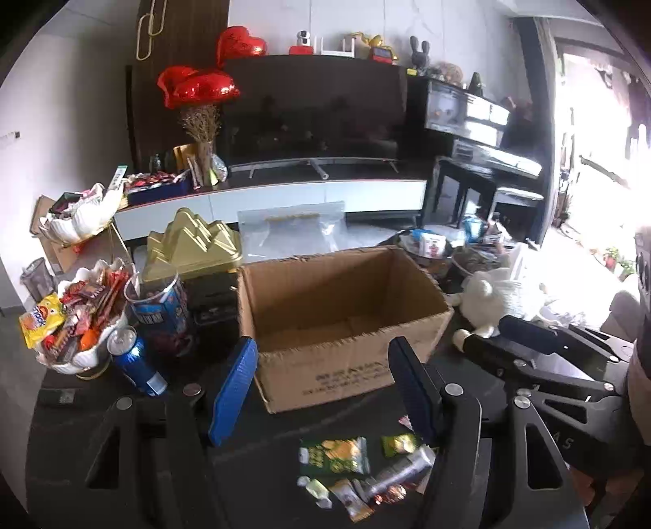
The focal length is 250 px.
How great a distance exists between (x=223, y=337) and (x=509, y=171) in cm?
203.0

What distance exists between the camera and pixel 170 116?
44.04 inches

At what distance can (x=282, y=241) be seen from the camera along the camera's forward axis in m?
0.470

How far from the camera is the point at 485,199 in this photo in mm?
1447

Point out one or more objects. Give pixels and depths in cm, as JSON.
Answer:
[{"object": "gold mountain-shaped lid", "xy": [195, 244], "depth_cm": 40.2}]

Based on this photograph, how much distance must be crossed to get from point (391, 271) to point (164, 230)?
135.2 cm

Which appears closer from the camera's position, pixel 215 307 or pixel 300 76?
pixel 215 307

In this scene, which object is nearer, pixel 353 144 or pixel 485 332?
pixel 485 332

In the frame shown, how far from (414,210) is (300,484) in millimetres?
1618

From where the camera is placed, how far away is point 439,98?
121.9 centimetres

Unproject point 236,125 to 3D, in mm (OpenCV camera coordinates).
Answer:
(-519, -908, 1241)

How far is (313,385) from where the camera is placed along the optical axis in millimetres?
271

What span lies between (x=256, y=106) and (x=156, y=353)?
1436 millimetres

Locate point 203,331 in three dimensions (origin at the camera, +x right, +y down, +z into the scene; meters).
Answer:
(-0.195, 0.090, 0.370)

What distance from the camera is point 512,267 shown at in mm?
398

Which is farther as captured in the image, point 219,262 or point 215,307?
point 219,262

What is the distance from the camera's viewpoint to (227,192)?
3.982ft

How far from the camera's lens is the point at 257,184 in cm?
125.3
